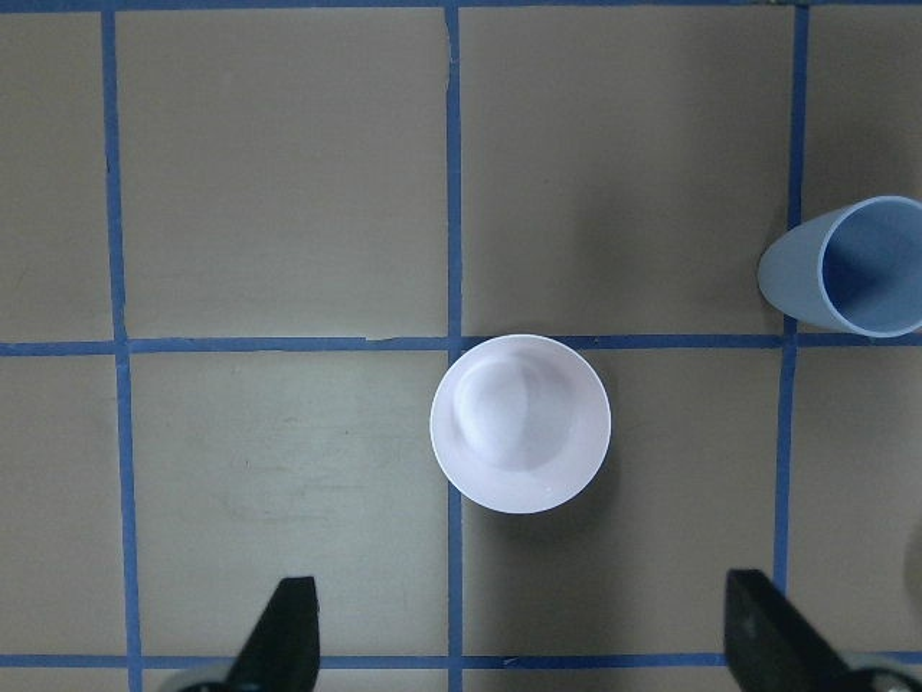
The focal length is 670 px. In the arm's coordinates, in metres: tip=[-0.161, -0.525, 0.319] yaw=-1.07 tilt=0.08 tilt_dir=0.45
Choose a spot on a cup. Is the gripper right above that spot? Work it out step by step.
Cup: at (843, 273)
Spot straight below the gripper: (484, 414)
Error right in the image ≈ 0.249 m
Error up in the image ≈ 0.094 m
Image right, in the arm's axes = (cos(yaw), sin(yaw)) = (cos(-1.07), sin(-1.07)) = (0.480, -0.877)
Image up, in the arm's axes = (-sin(yaw), cos(yaw)) = (0.877, 0.480)
Move = error right × image right + error up × image up = 0.249 × (0.480, -0.877) + 0.094 × (0.877, 0.480) = (0.202, -0.173) m
Target = tip + move = (-0.161, -0.525) + (0.202, -0.173) = (0.041, -0.698) m
Length of the move = √(0.202² + (-0.173)²) = 0.266 m
Lined up (within 0.02 m)? 0.266 ≥ 0.02, so no
